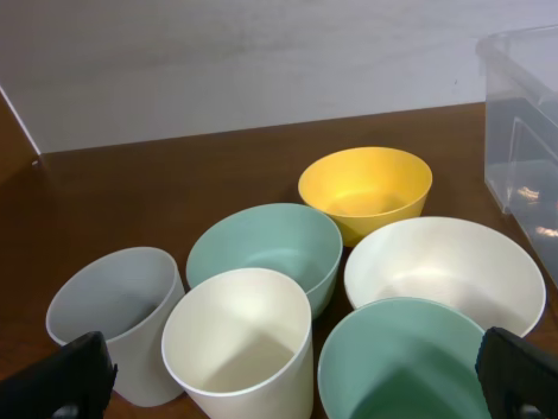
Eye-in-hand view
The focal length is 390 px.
Keeping the gripper fixed, to line up with it the white bowl at pixel <436, 259> would have to be pushed in this view to the left.
To reach the white bowl at pixel <436, 259>, the teal cup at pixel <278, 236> would have to move horizontally in the image, toward the right.
